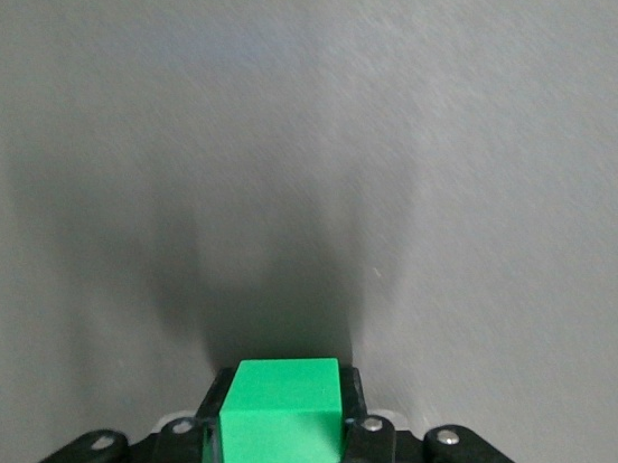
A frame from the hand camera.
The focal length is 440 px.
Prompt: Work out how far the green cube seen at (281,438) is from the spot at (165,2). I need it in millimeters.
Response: ~136mm

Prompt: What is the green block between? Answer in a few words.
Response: Your black gripper fingers

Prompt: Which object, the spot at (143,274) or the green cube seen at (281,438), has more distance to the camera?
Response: the spot at (143,274)

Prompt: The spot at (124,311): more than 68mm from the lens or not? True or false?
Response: true

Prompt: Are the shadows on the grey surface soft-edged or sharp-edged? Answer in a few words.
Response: Mostly soft-edged

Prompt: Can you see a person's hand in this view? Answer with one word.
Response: No

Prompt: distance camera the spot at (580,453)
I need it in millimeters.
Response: ~155mm

